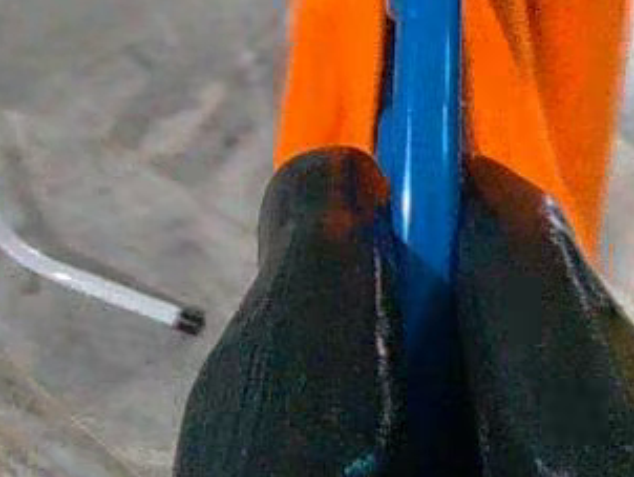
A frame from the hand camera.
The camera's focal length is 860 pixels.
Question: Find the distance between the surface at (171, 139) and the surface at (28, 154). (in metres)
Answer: 0.193

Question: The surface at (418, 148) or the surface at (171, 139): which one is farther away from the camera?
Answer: surface at (171, 139)

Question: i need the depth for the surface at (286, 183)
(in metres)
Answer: 0.088

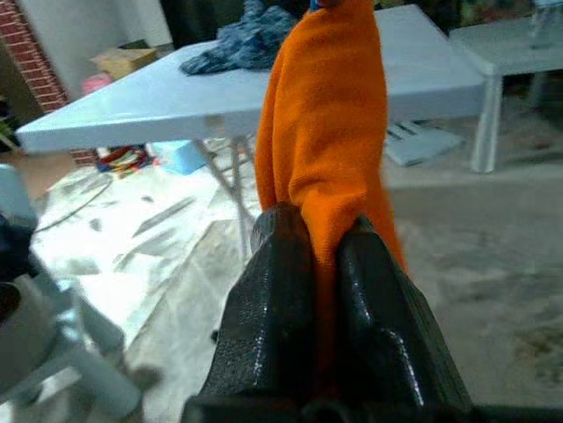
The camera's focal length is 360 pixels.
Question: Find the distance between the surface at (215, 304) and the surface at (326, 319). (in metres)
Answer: 1.153

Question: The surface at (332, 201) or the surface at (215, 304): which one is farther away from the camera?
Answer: surface at (215, 304)

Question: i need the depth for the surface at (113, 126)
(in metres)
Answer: 0.571

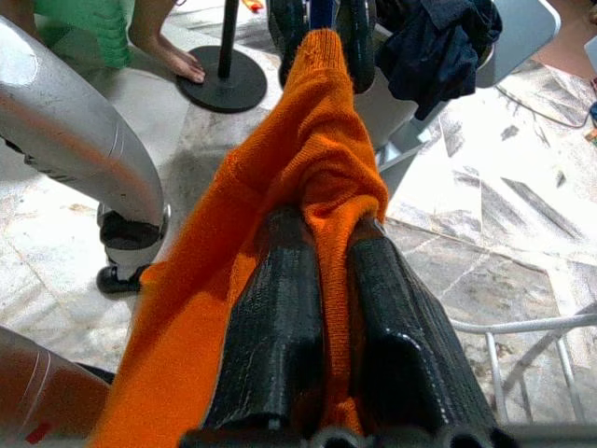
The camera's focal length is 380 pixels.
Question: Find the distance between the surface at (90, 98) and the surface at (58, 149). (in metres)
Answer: 0.052

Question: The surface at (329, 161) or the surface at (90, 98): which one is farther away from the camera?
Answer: surface at (90, 98)

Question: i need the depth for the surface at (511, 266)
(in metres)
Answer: 1.177

